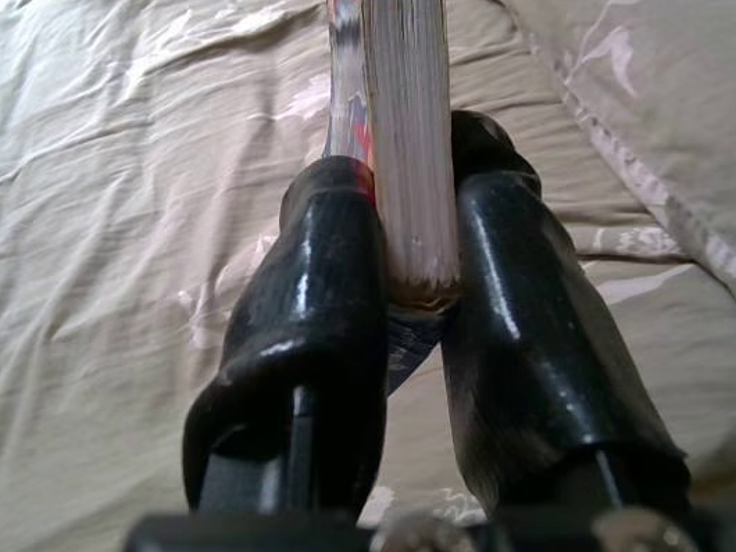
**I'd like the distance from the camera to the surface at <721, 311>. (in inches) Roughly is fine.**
Roughly 15 in from the viewpoint.

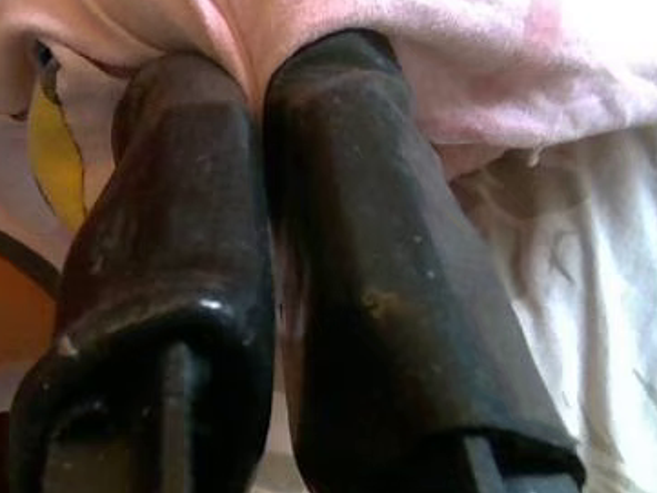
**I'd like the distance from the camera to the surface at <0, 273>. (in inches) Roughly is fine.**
Roughly 11 in from the viewpoint.

